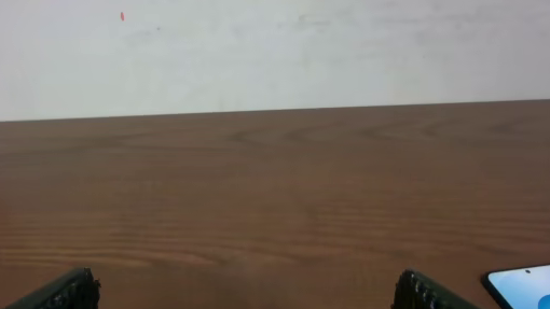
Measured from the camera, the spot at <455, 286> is 29 centimeters away.
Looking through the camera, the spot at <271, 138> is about 53 centimeters away.
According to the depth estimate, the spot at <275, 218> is 37 centimeters from the camera.
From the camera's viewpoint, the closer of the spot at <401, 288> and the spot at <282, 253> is the spot at <401, 288>.
